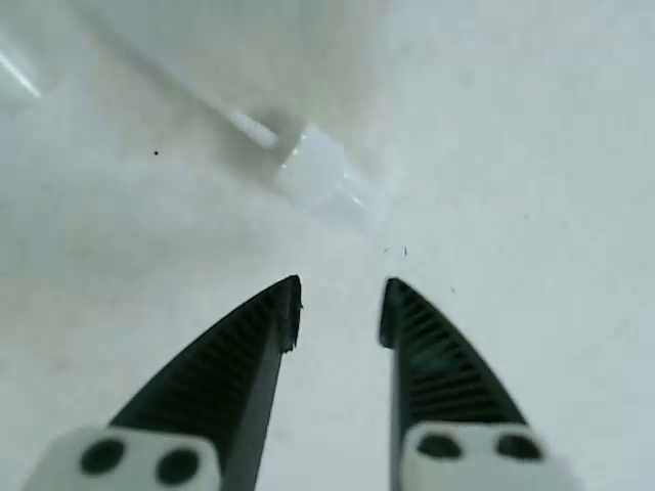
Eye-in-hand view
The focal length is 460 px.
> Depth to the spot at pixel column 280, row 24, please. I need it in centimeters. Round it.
I'd estimate 13 centimeters.
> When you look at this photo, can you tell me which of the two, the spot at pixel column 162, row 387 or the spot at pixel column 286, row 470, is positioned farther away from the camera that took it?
Looks like the spot at pixel column 286, row 470.
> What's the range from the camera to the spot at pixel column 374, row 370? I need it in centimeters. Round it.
Approximately 19 centimeters.
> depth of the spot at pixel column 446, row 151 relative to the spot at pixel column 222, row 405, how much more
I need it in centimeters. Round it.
Approximately 7 centimeters.
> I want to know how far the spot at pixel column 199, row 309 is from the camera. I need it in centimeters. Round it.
Approximately 17 centimeters.
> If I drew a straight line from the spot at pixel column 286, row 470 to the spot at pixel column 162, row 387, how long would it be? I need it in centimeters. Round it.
That's roughly 14 centimeters.
